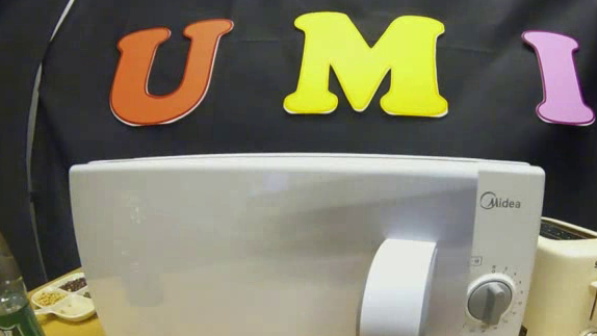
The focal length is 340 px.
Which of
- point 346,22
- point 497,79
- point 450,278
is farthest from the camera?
point 346,22

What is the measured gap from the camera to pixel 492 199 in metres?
0.193

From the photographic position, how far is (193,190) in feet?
0.445

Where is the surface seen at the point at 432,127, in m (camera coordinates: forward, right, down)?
(0.623, 0.261, -0.099)

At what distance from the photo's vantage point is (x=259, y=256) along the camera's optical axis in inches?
4.91

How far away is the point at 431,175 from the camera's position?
10.1 cm

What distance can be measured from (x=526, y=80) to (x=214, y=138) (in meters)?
0.672

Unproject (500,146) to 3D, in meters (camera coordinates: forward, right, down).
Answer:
(0.574, 0.395, -0.063)

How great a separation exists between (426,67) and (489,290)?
0.582 m

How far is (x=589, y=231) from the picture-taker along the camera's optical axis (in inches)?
10.76

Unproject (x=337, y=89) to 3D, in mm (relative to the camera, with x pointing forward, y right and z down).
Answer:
(665, 72, -182)

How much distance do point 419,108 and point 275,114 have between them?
11.42 inches

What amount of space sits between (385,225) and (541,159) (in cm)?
64.4

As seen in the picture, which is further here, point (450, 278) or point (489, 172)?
point (489, 172)

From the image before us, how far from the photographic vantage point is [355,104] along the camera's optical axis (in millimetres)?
656

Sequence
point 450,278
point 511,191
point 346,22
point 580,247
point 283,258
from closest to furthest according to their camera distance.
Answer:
point 450,278
point 283,258
point 511,191
point 580,247
point 346,22

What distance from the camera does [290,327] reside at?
12.1 cm

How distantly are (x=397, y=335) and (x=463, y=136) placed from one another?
2.004ft

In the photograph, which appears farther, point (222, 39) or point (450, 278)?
point (222, 39)

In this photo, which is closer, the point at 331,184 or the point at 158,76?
the point at 331,184

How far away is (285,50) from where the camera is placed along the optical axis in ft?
2.253

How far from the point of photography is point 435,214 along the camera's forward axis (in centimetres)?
10.1

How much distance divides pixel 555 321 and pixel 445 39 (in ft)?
2.168
